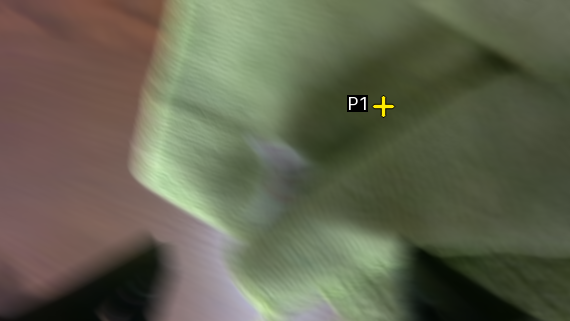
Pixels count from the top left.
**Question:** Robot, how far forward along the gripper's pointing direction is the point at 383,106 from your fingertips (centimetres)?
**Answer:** 2.6 cm

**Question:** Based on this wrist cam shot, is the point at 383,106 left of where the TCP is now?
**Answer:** no

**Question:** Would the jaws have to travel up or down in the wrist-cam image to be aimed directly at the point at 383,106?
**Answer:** up

